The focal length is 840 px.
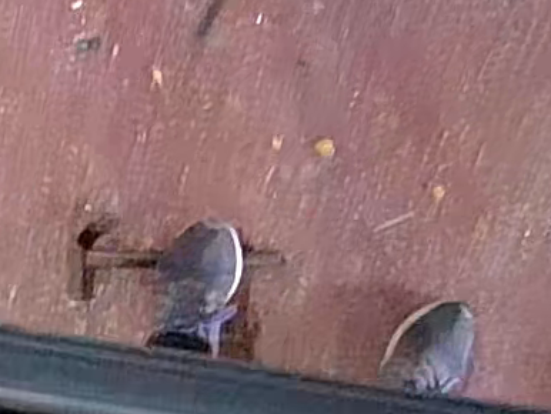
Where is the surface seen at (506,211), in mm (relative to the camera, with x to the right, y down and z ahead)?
(330, 7, 1198)

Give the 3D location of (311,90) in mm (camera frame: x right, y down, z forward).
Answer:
(51, -162, 1160)

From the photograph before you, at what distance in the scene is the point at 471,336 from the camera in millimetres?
1205

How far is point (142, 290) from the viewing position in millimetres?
1191

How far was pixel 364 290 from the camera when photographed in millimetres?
1213

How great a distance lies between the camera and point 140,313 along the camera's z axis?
1.196 meters

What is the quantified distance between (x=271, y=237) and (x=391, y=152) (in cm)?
20.7

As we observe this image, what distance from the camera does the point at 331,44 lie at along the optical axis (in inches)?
45.34

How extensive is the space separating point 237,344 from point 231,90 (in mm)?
356

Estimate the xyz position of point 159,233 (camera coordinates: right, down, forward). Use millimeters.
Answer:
(-163, 36, 1180)

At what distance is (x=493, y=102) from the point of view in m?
1.167

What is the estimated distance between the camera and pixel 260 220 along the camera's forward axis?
1.181 meters

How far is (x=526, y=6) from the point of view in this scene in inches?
44.69

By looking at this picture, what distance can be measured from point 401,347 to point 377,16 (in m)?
0.464

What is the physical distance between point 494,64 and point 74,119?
583mm

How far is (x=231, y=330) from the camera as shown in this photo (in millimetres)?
1193

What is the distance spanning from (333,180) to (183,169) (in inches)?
8.28

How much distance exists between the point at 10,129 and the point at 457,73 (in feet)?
2.024
